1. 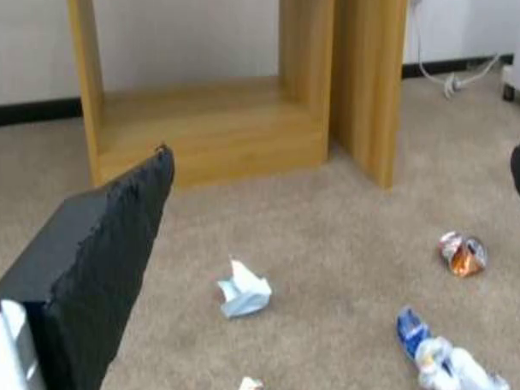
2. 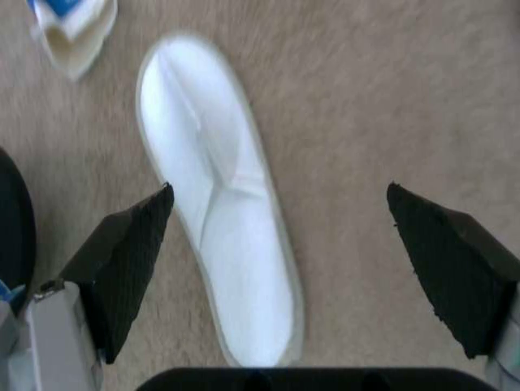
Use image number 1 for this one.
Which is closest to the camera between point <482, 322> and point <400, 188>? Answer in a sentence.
Checking point <482, 322> against point <400, 188>, the one with less depth is point <482, 322>.

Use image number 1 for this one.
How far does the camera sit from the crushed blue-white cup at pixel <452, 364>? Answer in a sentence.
The camera is separated from the crushed blue-white cup at pixel <452, 364> by 55.5 cm.

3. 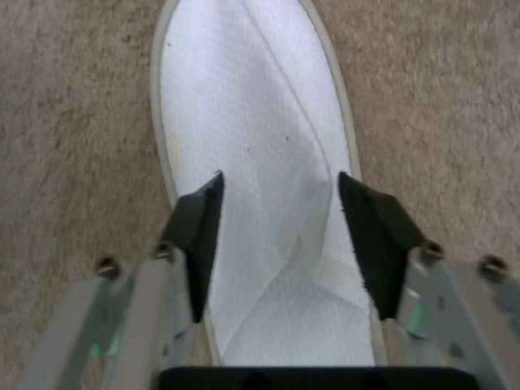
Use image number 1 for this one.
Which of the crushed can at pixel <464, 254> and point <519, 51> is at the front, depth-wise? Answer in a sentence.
Of the crushed can at pixel <464, 254> and point <519, 51>, nearest the camera position is the crushed can at pixel <464, 254>.

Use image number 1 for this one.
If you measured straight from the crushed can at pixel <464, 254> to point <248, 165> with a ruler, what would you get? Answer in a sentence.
The segment joining the crushed can at pixel <464, 254> and point <248, 165> has a length of 53.1 cm.

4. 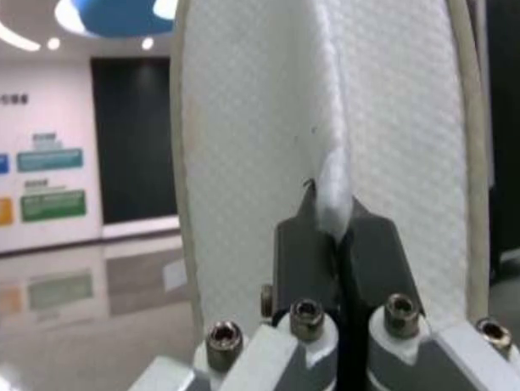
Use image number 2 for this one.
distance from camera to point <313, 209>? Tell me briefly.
The photo places point <313, 209> at a depth of 23.2 cm.

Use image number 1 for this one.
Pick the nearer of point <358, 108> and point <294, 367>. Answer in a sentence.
Comparing how far point <358, 108> and point <294, 367> are from the camera, the nearer is point <294, 367>.

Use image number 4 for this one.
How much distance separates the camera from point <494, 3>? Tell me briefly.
From the lens, point <494, 3> is about 225.0 cm away.

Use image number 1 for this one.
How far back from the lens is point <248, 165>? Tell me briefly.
Point <248, 165> lies at roughly 105.2 cm from the camera.

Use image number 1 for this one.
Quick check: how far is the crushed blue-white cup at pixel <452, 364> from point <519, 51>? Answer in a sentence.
The actual distance between the crushed blue-white cup at pixel <452, 364> and point <519, 51> is close to 119.7 cm.

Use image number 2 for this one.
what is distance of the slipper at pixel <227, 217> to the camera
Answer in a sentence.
The range from the camera to the slipper at pixel <227, 217> is 22.5 cm.

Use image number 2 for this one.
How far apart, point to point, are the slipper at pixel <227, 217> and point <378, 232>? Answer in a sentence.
The distance separating the slipper at pixel <227, 217> and point <378, 232> is roughly 12.8 cm.

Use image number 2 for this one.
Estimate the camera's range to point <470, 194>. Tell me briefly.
The depth of point <470, 194> is 20.8 cm.

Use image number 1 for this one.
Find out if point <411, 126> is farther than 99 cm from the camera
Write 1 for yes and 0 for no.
1

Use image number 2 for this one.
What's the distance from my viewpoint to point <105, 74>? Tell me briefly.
The range from the camera to point <105, 74> is 29.3 cm.

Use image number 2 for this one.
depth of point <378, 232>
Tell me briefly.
Along the camera's viewing axis, point <378, 232> is 21.9 cm out.

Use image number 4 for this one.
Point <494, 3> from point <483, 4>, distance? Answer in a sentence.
In the real scene, point <494, 3> and point <483, 4> are separated by 8.0 cm, point to point.

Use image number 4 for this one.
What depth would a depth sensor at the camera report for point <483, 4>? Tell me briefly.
The depth of point <483, 4> is 223.1 cm.

